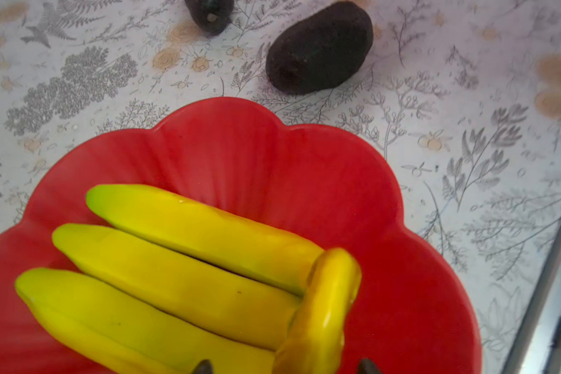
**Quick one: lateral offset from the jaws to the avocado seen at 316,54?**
19 mm to the right.

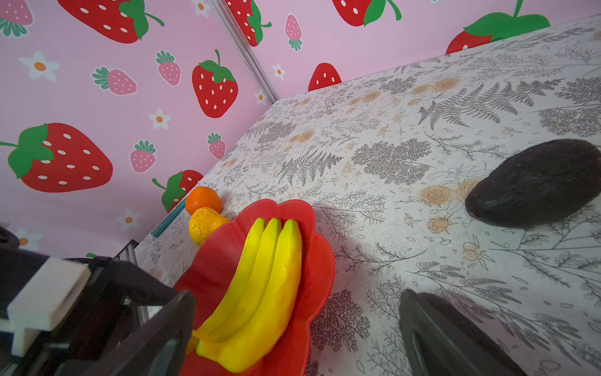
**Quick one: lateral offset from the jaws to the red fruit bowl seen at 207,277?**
137 mm to the left.

